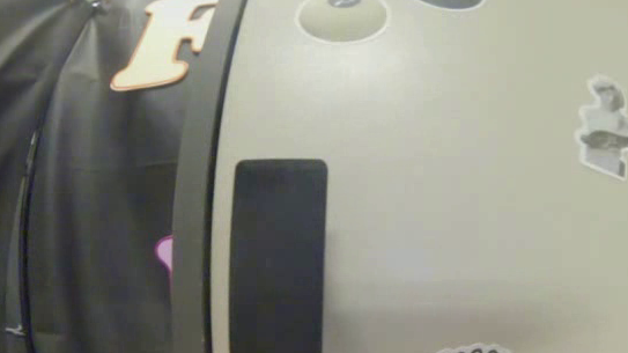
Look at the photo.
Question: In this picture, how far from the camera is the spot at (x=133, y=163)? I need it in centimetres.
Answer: 67.7 centimetres

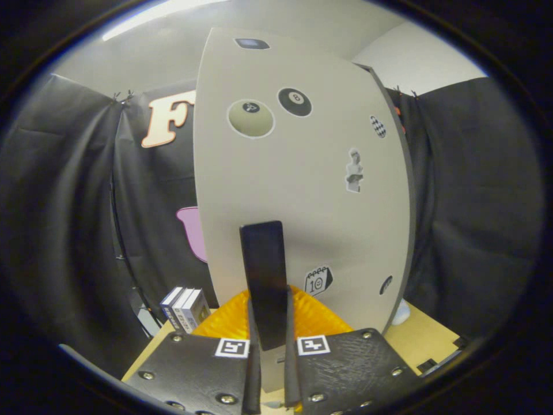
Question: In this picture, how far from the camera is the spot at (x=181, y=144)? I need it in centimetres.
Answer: 73.1 centimetres

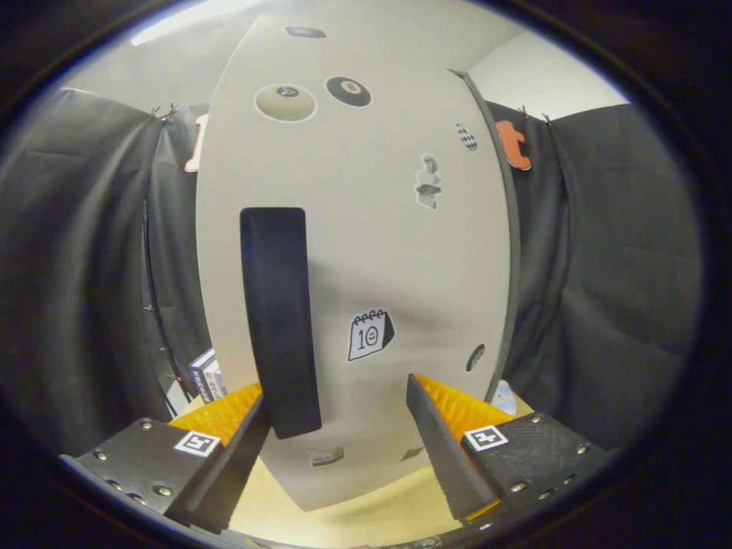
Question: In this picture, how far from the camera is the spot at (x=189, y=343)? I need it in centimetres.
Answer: 73.0 centimetres

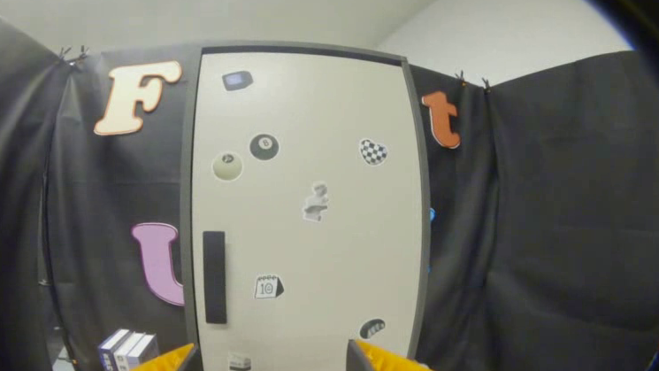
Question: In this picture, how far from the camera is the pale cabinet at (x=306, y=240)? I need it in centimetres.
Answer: 40.1 centimetres

